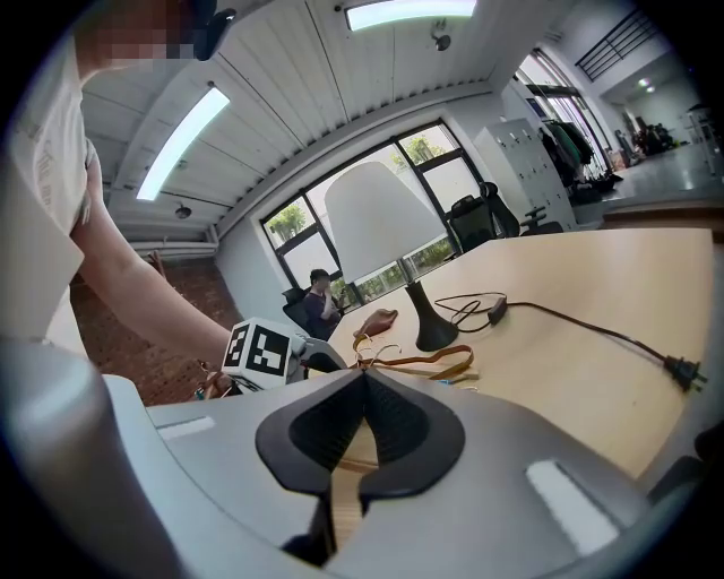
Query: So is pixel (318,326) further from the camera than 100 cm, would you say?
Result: yes
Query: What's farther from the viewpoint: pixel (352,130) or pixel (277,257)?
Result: pixel (277,257)
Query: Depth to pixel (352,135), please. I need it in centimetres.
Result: approx. 192 cm
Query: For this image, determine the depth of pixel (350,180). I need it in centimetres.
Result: approx. 25 cm
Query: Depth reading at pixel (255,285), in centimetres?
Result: approx. 255 cm
